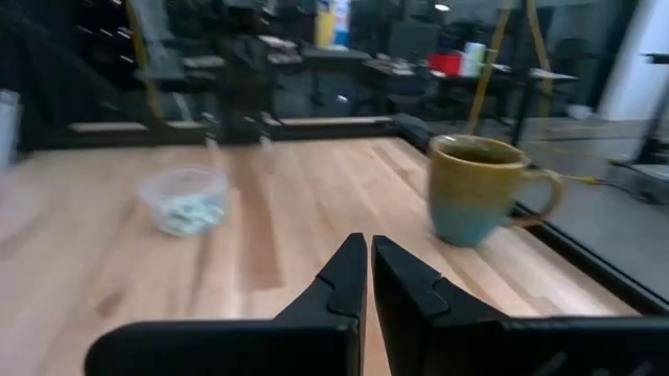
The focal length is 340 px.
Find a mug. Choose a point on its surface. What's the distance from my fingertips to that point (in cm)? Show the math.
Where the fingertips would meet: pixel (373, 247), depth ≈ 10.9 cm
Mug: pixel (479, 173), depth ≈ 34.2 cm
Ahead = object depth − fingertip depth = 34.2 − 10.9 = 23.3 cm
Right of the fingertips ≈ 12.9 cm
Down from the fingertips ≈ -3.4 cm
Total distance = √(ahead² + right² + down²) = √(23.3² + 12.9² + (-3.4)²) = 26.8 cm
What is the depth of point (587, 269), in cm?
36.9
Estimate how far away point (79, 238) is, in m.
0.378
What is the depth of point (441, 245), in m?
0.404
